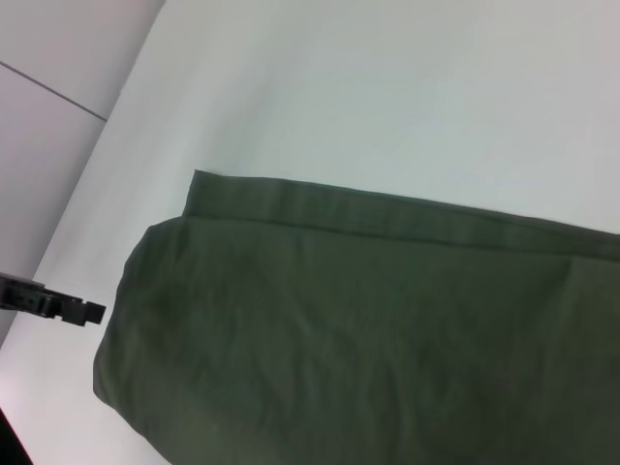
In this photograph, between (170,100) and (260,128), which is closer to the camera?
(260,128)

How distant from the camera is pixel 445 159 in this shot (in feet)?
1.205

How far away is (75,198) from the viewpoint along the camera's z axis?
81.3cm

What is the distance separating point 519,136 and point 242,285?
22.6 cm

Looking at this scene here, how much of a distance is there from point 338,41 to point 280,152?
0.106 metres

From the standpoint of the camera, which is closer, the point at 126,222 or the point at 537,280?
the point at 537,280

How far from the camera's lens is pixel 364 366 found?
34.8 cm

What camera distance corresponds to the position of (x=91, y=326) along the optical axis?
0.631 meters

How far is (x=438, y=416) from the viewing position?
304 mm

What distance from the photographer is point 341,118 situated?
0.456 meters

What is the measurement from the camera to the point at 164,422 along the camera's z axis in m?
0.460

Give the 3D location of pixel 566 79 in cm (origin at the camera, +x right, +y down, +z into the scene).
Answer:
(13.8, -8.5, 32.7)

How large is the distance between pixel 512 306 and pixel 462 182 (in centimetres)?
8.5

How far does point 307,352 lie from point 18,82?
2.013 ft

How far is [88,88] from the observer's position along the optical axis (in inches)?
32.82

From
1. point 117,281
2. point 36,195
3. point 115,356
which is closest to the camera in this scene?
point 115,356

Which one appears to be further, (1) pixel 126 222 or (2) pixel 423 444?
(1) pixel 126 222

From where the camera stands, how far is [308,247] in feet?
1.407

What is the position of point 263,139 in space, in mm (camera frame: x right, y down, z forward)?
(-48, -86, 527)

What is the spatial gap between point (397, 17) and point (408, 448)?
12.34 inches

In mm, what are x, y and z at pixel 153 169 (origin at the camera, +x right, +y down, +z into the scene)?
(-186, -74, 672)

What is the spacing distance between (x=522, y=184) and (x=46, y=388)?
55.9 cm

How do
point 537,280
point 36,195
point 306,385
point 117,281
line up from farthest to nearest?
point 36,195
point 117,281
point 306,385
point 537,280
